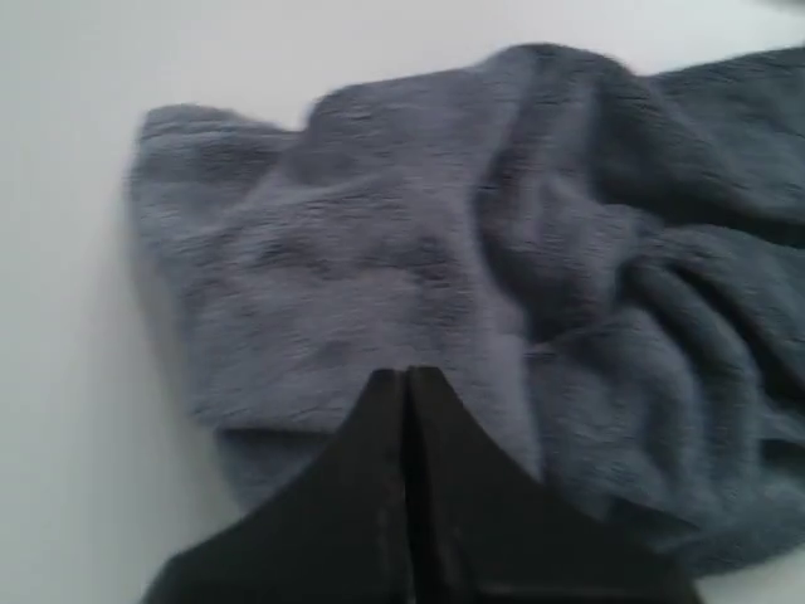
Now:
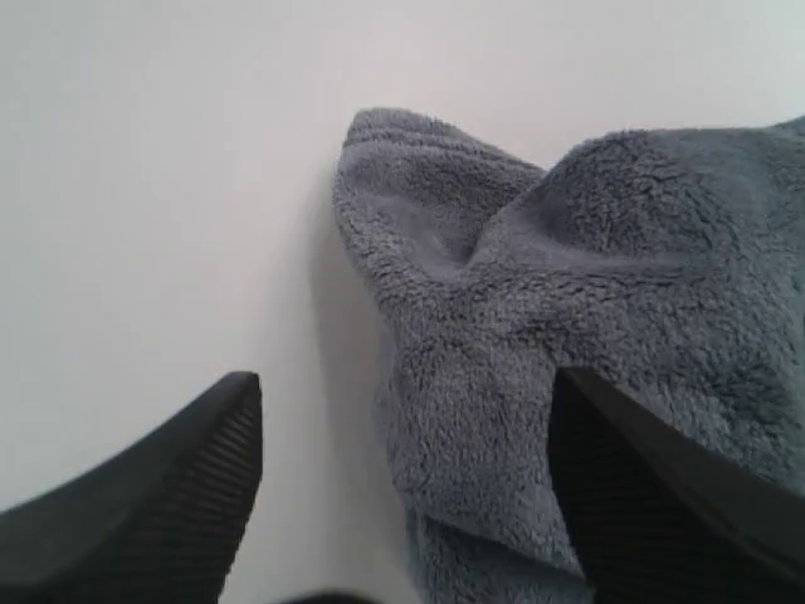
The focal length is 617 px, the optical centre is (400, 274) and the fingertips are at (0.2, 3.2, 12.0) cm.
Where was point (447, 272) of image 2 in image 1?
[209, 228]
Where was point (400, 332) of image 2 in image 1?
[174, 287]
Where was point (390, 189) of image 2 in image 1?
[178, 175]
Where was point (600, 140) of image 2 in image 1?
[322, 97]
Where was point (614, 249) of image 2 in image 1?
[337, 180]
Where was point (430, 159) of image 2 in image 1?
[212, 143]
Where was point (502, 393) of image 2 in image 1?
[254, 311]
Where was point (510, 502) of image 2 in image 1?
[269, 393]
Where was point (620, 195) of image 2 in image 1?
[339, 137]
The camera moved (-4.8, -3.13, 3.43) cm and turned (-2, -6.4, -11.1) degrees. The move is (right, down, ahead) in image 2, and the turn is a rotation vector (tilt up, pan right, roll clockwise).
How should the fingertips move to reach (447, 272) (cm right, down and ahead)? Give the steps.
In image 1: (209, 228)
Lens distortion: small
Without the rotation = (209, 228) rotated by (2, 6.4, 11.1) degrees = (295, 179)
Disparity in x = 295 - 447 = -152 px
Pixels from centre = 295 - 400 = -105 px
Depth = (focal length × move right - pixels from centre × move ahead) / disparity = (617 × (-4.8) - (-105) × 3.43) / (-152) = (-2961.6 - (-360.15)) / (-152) = -2601.45 / (-152) = 17.1 cm
Right of the camera = (x - centre x) × depth / focal length = (447 - 400) × 17.1 / 617 = 1.3 cm
Down from the camera = (y - centre y) × depth / focal length = (272 - 274) × 17.1 / 617 = -0.1 cm
Offset = (right, down, depth) - fingertips = (1.3, -0.1, 17.1) - (0.2, 3.2, 12.0) = (1.1, -3.3, 5.1) cm
Between the fingers? no
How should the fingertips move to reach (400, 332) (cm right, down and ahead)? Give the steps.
In image 1: (174, 287)
Lens distortion: small
Without the rotation = (174, 287) rotated by (2, 6.4, 11.1) degrees = (253, 230)
Disparity in x = 253 - 400 = -147 px
Pixels from centre = 253 - 400 = -147 px
Depth = (focal length × move right - pixels from centre × move ahead) / disparity = (617 × (-4.8) - (-147) × 3.43) / (-147) = (-2961.6 - (-504.21)) / (-147) = -2457.39 / (-147) = 16.7 cm
Right of the camera = (x - centre x) × depth / focal length = (400 - 400) × 16.7 / 617 = 0.0 cm
Down from the camera = (y - centre y) × depth / focal length = (332 - 274) × 16.7 / 617 = 1.6 cm
Offset = (right, down, depth) - fingertips = (0.0, 1.6, 16.7) - (0.2, 3.2, 12.0) = (-0.2, -1.6, 4.7) cm
Between the fingers? no
